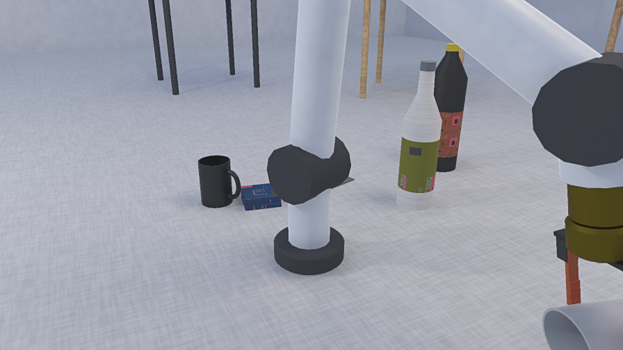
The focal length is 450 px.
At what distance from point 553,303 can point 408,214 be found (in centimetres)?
32.1

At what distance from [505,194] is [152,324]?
78.7 centimetres

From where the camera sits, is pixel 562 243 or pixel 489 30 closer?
pixel 489 30

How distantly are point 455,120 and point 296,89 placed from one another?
0.586 meters

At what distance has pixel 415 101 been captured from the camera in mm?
879

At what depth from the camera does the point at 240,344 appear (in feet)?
1.898

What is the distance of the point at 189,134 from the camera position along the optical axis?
142.3 centimetres

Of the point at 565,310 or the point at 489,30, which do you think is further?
the point at 565,310

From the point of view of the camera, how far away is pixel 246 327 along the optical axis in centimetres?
60.7

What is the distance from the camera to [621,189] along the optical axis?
0.417 metres

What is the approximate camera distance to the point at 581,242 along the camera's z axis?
0.446 metres

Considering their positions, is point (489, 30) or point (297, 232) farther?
point (297, 232)

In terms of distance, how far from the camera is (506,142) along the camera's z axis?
1.364 meters

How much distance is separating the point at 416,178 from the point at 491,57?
48.1 centimetres

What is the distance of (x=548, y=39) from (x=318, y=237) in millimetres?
436

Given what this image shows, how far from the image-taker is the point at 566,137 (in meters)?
0.404

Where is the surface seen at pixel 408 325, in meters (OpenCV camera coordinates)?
(0.133, 0.207, 0.613)

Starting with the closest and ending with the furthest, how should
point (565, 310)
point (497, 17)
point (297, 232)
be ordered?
1. point (497, 17)
2. point (565, 310)
3. point (297, 232)

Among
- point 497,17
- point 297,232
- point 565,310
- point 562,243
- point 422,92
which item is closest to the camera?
point 497,17

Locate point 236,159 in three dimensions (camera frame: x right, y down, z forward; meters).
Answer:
(-0.205, -0.043, 1.214)

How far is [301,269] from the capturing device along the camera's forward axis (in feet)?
2.339

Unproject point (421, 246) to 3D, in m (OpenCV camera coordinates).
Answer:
(0.197, 0.129, 0.802)

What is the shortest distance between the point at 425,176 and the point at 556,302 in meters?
0.336
